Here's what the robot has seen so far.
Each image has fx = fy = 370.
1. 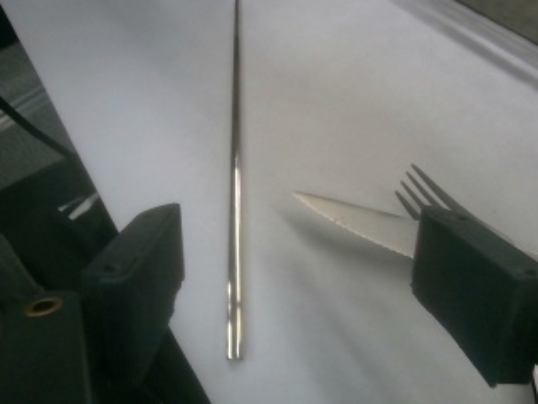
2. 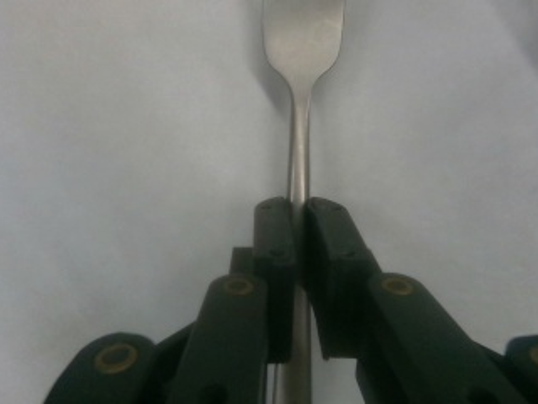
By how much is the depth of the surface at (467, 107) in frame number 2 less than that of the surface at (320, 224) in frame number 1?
2.3 inches
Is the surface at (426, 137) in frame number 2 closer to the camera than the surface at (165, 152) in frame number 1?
Yep
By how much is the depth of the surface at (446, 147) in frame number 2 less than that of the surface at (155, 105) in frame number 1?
4.2 inches
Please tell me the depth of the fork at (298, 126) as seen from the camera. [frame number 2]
4.3 inches
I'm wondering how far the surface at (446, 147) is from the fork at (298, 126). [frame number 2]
2.0 inches
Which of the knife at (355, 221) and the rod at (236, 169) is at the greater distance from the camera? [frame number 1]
The rod
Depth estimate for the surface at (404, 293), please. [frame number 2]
2.6 inches
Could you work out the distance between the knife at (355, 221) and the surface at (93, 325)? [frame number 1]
4.5 inches
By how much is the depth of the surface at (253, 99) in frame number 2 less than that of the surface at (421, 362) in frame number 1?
1.1 inches
